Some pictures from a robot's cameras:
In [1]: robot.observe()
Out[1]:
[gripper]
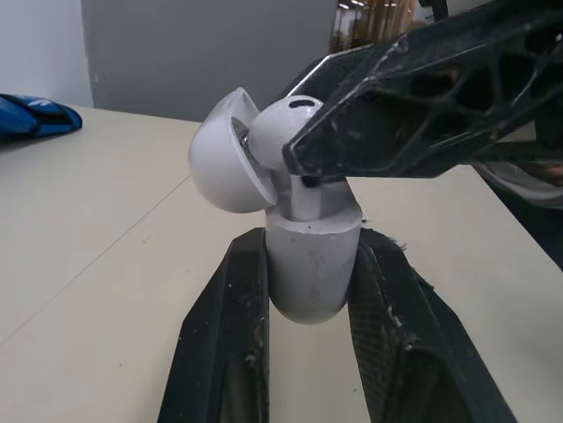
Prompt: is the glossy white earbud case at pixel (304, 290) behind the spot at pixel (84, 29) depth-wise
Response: no

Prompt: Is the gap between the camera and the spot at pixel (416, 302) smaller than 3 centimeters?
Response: no

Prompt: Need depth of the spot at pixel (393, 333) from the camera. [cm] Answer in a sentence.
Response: Measured from the camera, the spot at pixel (393, 333) is 6.1 centimeters away.

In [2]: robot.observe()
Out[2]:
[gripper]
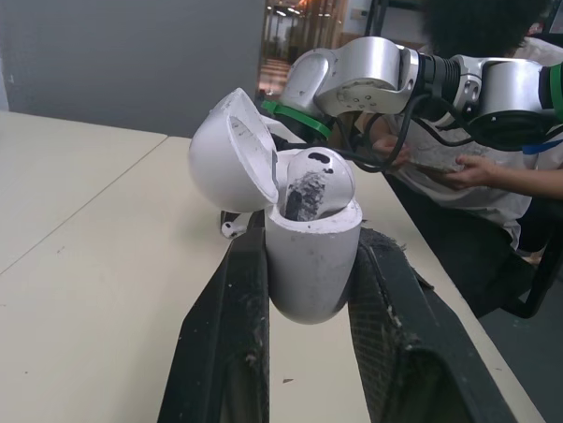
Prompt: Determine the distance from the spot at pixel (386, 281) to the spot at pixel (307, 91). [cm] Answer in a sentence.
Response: Taking depth into account, the spot at pixel (386, 281) and the spot at pixel (307, 91) are 30.3 centimeters apart.

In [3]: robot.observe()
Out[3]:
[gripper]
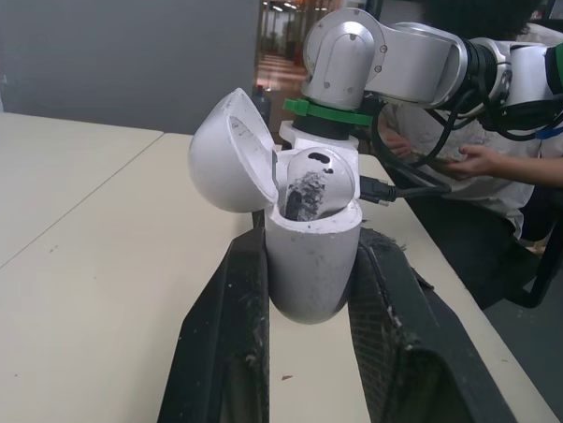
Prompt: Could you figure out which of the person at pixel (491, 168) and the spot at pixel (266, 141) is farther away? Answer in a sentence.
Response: Between the person at pixel (491, 168) and the spot at pixel (266, 141), the object deeper in the scene is the person at pixel (491, 168).

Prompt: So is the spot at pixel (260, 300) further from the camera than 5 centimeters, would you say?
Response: yes

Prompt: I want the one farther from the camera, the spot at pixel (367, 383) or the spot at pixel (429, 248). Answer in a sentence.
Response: Looking at the spot at pixel (367, 383) and the spot at pixel (429, 248), the one further back is the spot at pixel (429, 248).

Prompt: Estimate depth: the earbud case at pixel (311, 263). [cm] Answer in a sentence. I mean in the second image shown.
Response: In camera coordinates, the earbud case at pixel (311, 263) has a depth of 7.3 centimeters.

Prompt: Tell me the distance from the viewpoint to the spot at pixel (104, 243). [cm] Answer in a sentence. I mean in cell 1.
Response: The spot at pixel (104, 243) appears at a camera distance of 30.7 centimeters.

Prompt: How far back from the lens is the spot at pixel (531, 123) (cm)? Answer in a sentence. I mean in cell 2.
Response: The photo places the spot at pixel (531, 123) at a depth of 30.6 centimeters.

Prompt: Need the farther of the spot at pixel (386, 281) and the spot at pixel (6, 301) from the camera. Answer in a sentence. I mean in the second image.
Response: Seen from the camera, of the spot at pixel (386, 281) and the spot at pixel (6, 301) the further one is the spot at pixel (6, 301).

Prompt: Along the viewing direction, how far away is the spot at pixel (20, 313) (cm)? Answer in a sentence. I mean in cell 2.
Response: The photo places the spot at pixel (20, 313) at a depth of 24.1 centimeters.

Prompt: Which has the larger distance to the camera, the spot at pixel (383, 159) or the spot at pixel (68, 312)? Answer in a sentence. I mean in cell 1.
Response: Comparing the spot at pixel (383, 159) with the spot at pixel (68, 312), the object at greater depth is the spot at pixel (68, 312).

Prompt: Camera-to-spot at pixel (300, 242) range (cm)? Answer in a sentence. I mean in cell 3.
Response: Seen from the camera, the spot at pixel (300, 242) lies at a depth of 7.0 centimeters.

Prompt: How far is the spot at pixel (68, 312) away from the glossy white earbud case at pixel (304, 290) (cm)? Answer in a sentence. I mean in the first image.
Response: Measured in 3D, the distance from the spot at pixel (68, 312) to the glossy white earbud case at pixel (304, 290) is 22.3 centimeters.

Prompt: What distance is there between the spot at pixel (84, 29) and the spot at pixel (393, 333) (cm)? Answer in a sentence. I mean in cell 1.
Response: The distance of the spot at pixel (84, 29) from the spot at pixel (393, 333) is about 89.3 centimeters.

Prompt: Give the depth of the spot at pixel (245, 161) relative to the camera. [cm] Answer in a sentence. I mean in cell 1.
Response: The z-distance from the camera to the spot at pixel (245, 161) is 6.6 centimeters.

